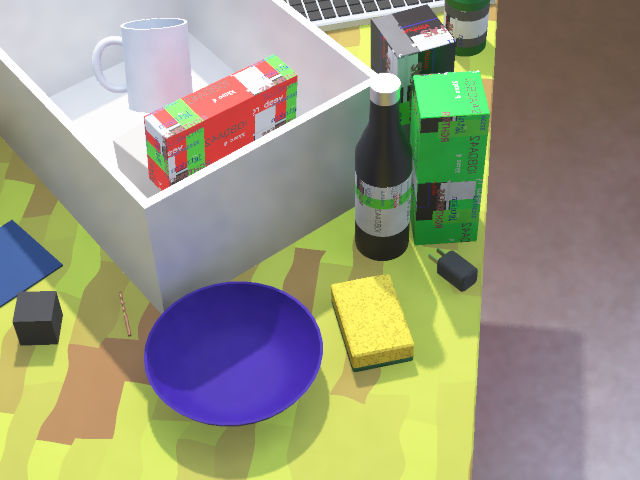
The depth of the spot at (573, 44) is two hundred sixty-seven centimetres.
The camera is separated from the bowl at (233, 353) by one hundred twenty-six centimetres.
The sponge at (372, 323) lies at a distance from the bowl at (233, 353) of about fifteen centimetres.
The spot at (597, 81) and the mug at (150, 63) sit about one hundred forty-five centimetres from each other.
The distance from the camera to the box at (218, 120) is one hundred twenty-seven centimetres.
A string stretched from the spot at (625, 186) to the box at (218, 120) would measure one hundred thirty-one centimetres.
